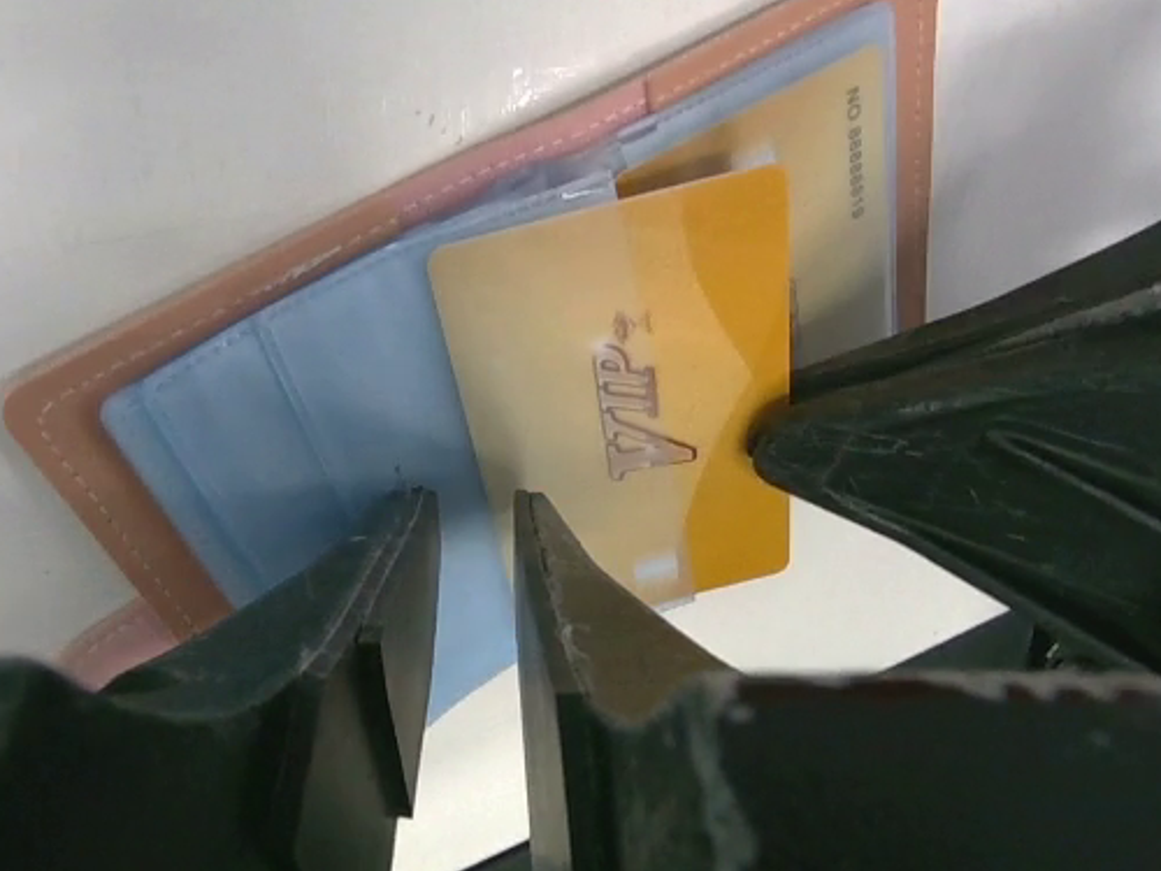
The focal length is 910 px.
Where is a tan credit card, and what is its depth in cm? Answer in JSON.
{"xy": [618, 333], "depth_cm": 14.4}
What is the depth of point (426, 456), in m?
0.149
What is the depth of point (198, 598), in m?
0.143
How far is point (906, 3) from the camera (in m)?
0.153
